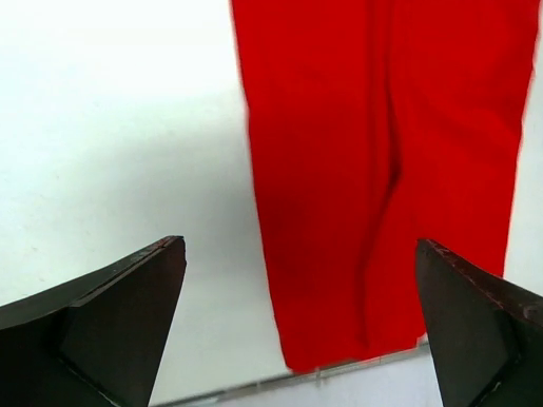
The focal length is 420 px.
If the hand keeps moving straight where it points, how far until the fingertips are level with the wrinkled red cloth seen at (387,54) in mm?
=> I'd say 172 mm.
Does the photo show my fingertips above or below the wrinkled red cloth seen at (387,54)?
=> The fingertips appear below the wrinkled red cloth seen at (387,54) in the photo.
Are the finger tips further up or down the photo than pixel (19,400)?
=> The finger tips are further up in the photo.
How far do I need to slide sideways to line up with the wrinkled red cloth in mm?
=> It comes to 55 mm to the right.
